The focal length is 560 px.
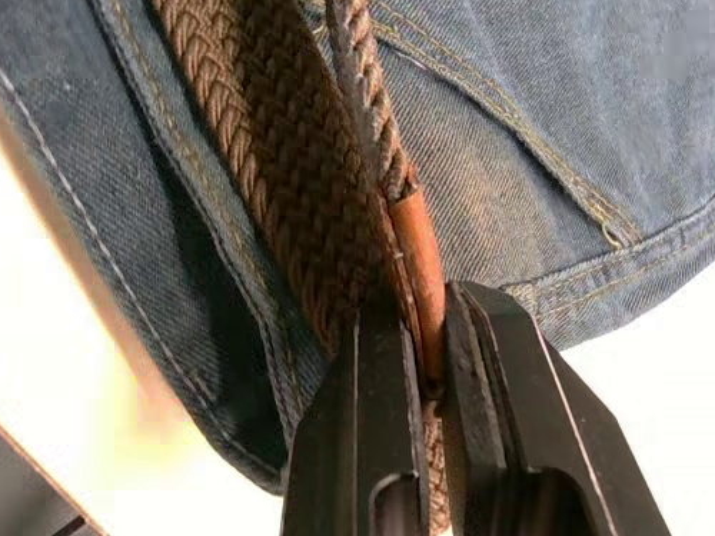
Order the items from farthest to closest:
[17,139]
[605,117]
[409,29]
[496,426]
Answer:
1. [605,117]
2. [409,29]
3. [17,139]
4. [496,426]

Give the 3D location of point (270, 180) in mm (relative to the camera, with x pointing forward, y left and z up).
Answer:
(107, 16, 17)

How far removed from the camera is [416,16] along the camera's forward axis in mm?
142

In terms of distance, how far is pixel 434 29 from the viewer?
0.476ft

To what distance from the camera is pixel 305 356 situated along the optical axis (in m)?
0.113

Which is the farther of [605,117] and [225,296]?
[605,117]

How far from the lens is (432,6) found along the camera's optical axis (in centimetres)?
14.5

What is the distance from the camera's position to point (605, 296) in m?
0.174

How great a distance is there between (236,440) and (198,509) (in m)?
0.018

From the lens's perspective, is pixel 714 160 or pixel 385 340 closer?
pixel 385 340

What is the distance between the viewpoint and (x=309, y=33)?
111 millimetres

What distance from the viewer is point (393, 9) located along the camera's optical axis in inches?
5.46

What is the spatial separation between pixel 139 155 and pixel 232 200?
20 millimetres

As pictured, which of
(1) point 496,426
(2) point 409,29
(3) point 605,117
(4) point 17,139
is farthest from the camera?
(3) point 605,117

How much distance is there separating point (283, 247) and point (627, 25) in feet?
0.493

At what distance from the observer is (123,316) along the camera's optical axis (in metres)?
0.113

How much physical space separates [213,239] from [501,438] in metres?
0.073

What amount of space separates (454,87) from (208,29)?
6.8 centimetres

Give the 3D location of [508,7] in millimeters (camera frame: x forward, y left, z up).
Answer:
(157, -43, 74)

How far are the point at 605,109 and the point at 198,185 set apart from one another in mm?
132

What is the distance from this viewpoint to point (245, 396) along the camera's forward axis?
4.56 inches

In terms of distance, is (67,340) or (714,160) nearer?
(67,340)

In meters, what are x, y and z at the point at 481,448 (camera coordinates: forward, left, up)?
(0.060, -0.013, -0.020)
